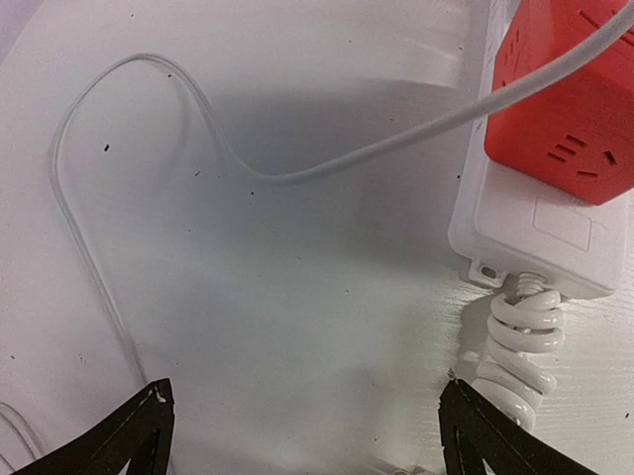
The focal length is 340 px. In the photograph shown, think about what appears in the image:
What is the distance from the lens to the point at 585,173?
90mm

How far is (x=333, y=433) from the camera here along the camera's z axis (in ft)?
0.407

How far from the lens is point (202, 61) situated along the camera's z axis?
6.86 inches

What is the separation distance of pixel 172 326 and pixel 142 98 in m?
0.131

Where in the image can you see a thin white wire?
(203, 102)

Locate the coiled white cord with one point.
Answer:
[515,341]

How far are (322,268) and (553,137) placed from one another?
101 mm

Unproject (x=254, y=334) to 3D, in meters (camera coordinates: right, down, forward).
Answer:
(-0.023, 0.044, 0.137)

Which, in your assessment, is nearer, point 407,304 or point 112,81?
point 407,304

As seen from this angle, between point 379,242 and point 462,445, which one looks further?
point 379,242

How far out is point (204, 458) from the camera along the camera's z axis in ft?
0.414

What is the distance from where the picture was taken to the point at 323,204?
0.147 meters

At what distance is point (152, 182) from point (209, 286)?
0.207ft

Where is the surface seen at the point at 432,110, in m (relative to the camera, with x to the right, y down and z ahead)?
(0.062, -0.060, 0.152)

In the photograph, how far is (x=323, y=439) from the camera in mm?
124

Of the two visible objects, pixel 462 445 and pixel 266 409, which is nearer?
pixel 462 445

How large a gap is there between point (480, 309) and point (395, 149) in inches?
3.18

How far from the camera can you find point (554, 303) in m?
0.102

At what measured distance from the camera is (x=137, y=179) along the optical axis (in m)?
0.161
